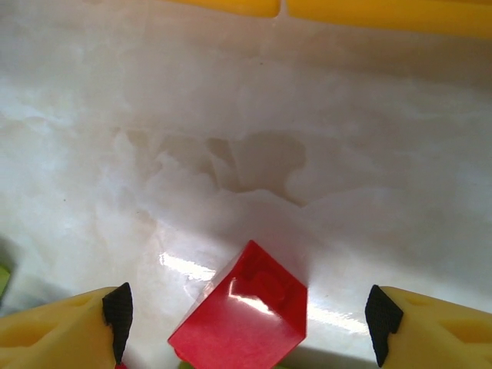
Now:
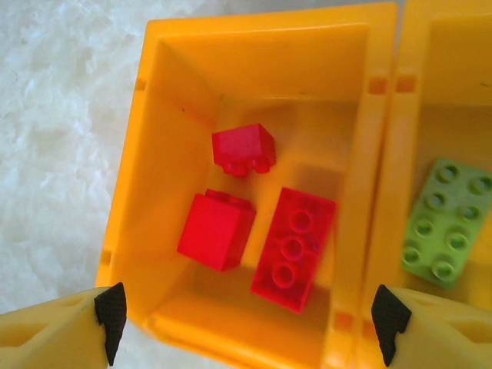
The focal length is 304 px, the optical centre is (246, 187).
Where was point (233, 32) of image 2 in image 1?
out of view
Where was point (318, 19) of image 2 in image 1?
out of view
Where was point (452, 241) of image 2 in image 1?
out of view
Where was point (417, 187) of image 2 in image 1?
out of view
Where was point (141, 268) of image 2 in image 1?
out of view
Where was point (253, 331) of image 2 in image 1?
out of view
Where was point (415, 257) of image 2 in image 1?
out of view
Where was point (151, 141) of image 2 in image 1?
out of view
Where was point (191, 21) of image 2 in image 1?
out of view
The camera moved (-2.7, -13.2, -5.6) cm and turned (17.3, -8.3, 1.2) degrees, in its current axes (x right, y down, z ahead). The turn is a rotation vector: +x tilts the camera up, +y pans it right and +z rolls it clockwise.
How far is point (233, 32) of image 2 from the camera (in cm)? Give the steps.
Same point in image 1: out of view, so can't triangulate
Depth by eye ≈ 13.9 cm
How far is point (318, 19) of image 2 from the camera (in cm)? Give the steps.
Same point in image 1: out of view, so can't triangulate
Depth by eye ≈ 12.5 cm
